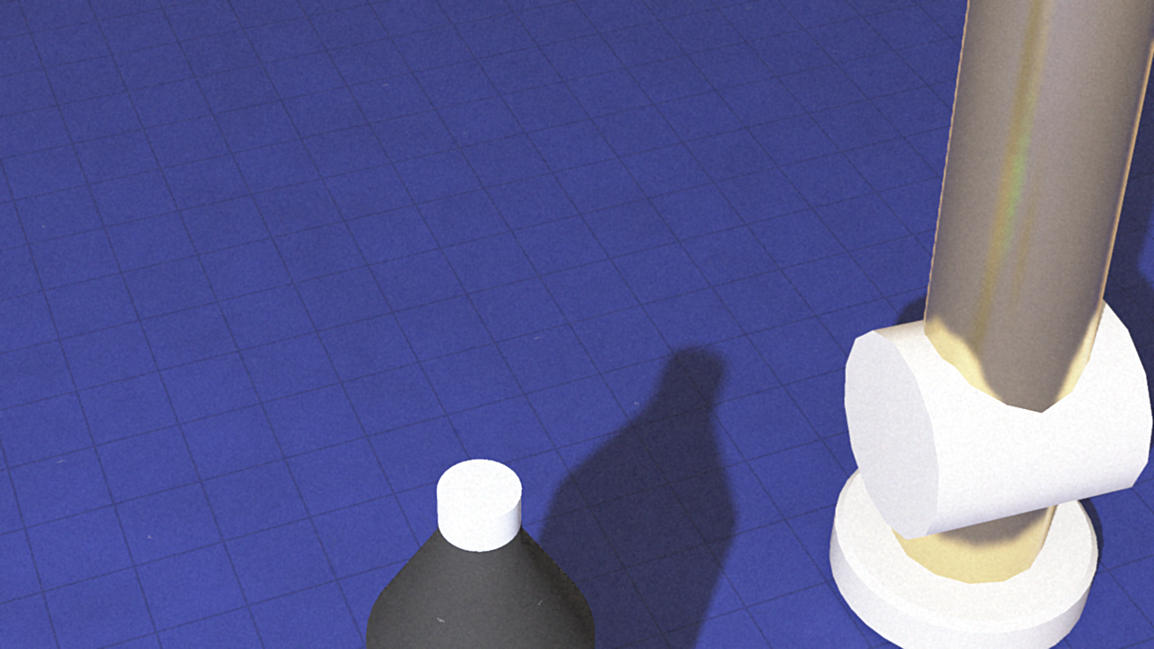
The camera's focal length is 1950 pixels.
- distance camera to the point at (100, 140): 137 cm
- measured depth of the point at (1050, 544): 105 cm
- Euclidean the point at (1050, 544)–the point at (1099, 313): 14 cm
